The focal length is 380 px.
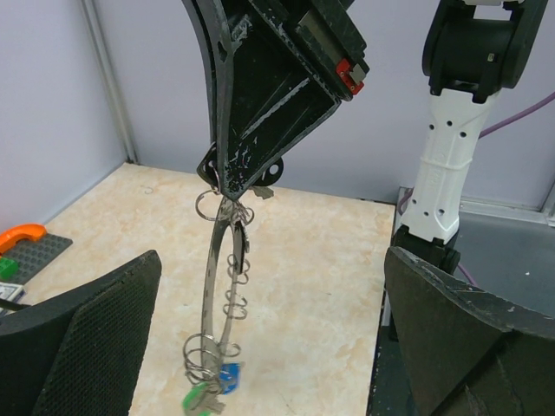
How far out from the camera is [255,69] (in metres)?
0.180

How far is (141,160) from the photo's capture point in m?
1.059

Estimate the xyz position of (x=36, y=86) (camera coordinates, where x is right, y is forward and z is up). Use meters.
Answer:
(-0.493, 0.755, 0.249)

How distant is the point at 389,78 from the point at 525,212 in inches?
15.53

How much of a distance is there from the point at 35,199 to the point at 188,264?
397mm

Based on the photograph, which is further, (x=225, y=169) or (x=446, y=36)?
(x=446, y=36)

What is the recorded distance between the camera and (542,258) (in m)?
0.665

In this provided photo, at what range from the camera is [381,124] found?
78.3 centimetres

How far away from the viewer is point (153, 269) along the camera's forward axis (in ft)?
0.444

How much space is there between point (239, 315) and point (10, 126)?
58.0 cm

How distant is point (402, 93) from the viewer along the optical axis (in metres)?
0.734

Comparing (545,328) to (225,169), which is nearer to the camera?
(545,328)

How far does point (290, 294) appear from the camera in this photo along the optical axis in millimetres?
622

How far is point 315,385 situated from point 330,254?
25.4 cm

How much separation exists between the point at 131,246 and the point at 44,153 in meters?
0.300

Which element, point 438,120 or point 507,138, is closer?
point 438,120

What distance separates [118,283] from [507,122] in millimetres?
774

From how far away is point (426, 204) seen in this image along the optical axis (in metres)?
0.474

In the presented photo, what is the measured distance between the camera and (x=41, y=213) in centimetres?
81.6

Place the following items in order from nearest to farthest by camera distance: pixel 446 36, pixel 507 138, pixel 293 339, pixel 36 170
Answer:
pixel 446 36 < pixel 293 339 < pixel 507 138 < pixel 36 170

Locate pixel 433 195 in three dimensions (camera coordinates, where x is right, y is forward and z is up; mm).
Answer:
(192, 464, 15)

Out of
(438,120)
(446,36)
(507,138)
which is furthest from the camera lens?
(507,138)

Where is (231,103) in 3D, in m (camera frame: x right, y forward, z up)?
(-0.022, 0.182, 0.051)
